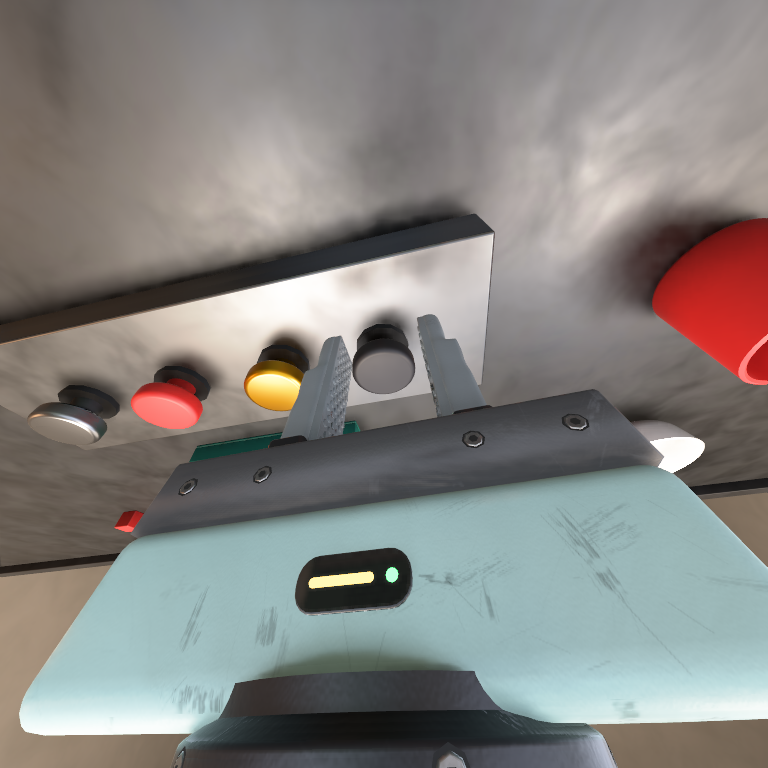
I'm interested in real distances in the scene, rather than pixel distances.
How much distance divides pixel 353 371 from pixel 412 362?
40 mm

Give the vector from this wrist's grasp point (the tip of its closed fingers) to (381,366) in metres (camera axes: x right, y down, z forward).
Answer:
(-0.001, 0.012, 0.030)

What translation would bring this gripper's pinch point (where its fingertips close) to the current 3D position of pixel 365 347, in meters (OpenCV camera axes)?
(-0.011, -0.001, 0.027)

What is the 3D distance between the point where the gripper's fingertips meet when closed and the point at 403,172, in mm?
108

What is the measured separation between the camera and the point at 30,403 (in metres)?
0.237

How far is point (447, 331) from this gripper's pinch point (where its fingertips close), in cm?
7.3

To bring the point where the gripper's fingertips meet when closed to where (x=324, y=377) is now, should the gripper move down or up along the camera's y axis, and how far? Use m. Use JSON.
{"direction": "down", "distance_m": 0.021}

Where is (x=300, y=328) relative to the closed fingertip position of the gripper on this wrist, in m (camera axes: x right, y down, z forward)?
(-0.059, -0.017, 0.045)

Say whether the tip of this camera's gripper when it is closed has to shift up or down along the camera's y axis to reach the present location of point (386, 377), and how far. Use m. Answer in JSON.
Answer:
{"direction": "down", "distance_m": 0.019}

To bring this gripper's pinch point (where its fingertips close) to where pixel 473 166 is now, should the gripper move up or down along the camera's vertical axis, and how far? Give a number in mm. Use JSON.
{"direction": "up", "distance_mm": 109}

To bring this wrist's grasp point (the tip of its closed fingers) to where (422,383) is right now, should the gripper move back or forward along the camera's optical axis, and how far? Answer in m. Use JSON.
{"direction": "forward", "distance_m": 0.090}

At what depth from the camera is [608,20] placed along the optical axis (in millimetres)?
129

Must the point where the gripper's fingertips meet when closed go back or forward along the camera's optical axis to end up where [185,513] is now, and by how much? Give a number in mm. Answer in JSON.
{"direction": "back", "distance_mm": 88}

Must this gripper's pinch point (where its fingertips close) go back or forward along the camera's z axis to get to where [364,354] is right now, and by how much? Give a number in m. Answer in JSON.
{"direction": "forward", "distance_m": 0.024}

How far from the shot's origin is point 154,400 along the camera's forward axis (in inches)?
7.65

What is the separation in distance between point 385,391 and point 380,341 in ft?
0.130

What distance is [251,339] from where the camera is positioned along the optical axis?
20.0 cm

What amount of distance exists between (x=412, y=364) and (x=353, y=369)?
4.0cm

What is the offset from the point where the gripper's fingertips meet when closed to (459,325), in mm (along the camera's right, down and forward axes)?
(56, -20, 49)

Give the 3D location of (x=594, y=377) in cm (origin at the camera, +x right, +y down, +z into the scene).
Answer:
(23.6, -0.7, 30.4)
